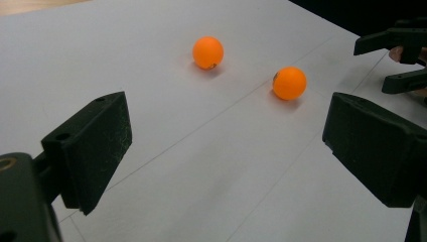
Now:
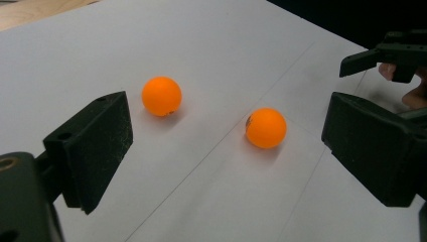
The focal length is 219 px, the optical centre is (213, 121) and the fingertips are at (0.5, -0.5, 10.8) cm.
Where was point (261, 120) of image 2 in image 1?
[286, 73]
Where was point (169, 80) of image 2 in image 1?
[215, 39]
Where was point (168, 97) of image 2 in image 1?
[213, 51]
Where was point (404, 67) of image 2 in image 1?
[410, 48]
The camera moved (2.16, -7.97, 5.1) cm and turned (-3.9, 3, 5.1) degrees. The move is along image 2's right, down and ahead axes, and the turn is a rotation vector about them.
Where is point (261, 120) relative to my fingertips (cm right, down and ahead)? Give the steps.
Match in image 1: (286, 73)
Lens distortion: small
Corrected for the turn = (286, 73) rotated by (3.9, -3, -5.1) degrees = (269, 52)
Parallax in y = 52 - 120 = -68 px
Pixels from centre = 52 - 121 = -69 px
Depth = (focal length × move down - pixels from centre × move ahead) / parallax = (219 × (-7.97) - (-69) × 5.1) / (-68) = (-1745.43 - (-351.9)) / (-68) = -1393.53 / (-68) = 20.5 cm
Right of the camera = (x - centre x) × depth / focal length = (261 - 213) × 20.5 / 219 = 4.5 cm
Down from the camera = (y - centre y) × depth / focal length = (120 - 121) × 20.5 / 219 = -0.1 cm
From the fingertips = (right, down, depth) - fingertips = (4.5, -0.1, 20.5) - (0.5, -0.5, 10.8) = (4.0, 0.4, 9.7) cm
Would the fingertips close on that exact spot? no
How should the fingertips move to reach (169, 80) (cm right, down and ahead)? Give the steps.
Match in image 1: (215, 39)
Lens distortion: small
Corrected for the turn = (215, 39) rotated by (3.9, -3, -5.1) degrees = (195, 22)
Parallax in y = 22 - 80 = -58 px
Pixels from centre = 22 - 121 = -99 px
Depth = (focal length × move down - pixels from centre × move ahead) / parallax = (219 × (-7.97) - (-99) × 5.1) / (-58) = (-1745.43 - (-504.9)) / (-58) = -1240.53 / (-58) = 21.4 cm
Right of the camera = (x - centre x) × depth / focal length = (169 - 213) × 21.4 / 219 = -4.3 cm
Down from the camera = (y - centre y) × depth / focal length = (80 - 121) × 21.4 / 219 = -4.0 cm
From the fingertips = (right, down, depth) - fingertips = (-4.3, -4.0, 21.4) - (0.5, -0.5, 10.8) = (-4.8, -3.5, 10.6) cm
Would the fingertips close on that exact spot? no
